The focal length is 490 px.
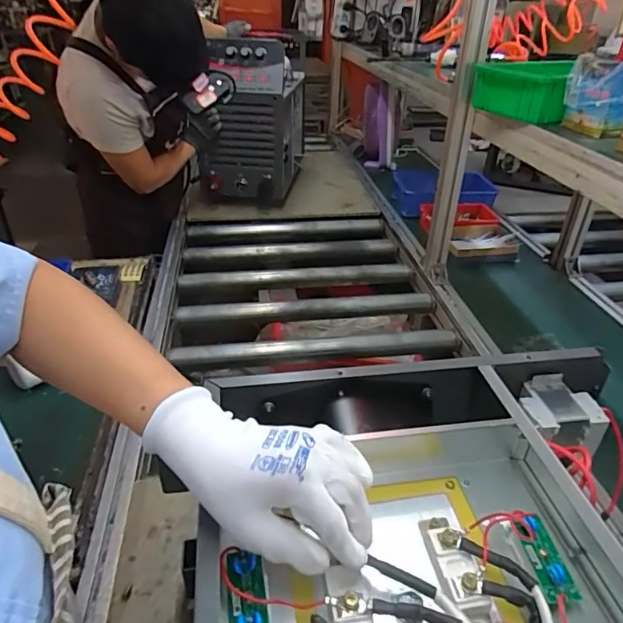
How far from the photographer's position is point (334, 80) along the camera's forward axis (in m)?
2.41

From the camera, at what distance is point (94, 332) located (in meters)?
0.36

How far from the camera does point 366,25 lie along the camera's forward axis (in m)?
2.15

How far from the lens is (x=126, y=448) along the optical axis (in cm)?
73.5

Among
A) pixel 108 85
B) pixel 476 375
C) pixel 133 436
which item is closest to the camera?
pixel 476 375

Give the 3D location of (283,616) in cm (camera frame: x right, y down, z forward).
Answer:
(-1.9, 21.0, 33.4)

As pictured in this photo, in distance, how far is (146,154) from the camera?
1249 millimetres

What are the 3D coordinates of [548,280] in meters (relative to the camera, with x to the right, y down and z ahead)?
(0.585, -0.076, 1.200)

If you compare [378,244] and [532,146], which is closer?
[532,146]

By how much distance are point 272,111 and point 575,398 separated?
1.22m

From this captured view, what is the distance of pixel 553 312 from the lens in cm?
108.8

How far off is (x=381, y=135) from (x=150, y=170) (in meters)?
1.10

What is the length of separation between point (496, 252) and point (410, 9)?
5.204 feet

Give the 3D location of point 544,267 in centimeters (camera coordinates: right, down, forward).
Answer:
(60.2, -11.3, 125.4)

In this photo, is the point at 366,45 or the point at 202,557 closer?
the point at 202,557

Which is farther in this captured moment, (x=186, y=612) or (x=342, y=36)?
(x=342, y=36)

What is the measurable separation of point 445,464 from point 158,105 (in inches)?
43.71

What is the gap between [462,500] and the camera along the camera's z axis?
1.383ft

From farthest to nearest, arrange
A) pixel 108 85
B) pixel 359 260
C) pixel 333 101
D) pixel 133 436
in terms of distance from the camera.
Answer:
pixel 333 101
pixel 359 260
pixel 108 85
pixel 133 436

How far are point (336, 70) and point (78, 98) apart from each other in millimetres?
1600

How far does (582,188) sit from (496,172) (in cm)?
138.3

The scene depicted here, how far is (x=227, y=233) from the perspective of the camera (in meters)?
1.50

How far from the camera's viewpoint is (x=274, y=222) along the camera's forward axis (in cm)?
153.4
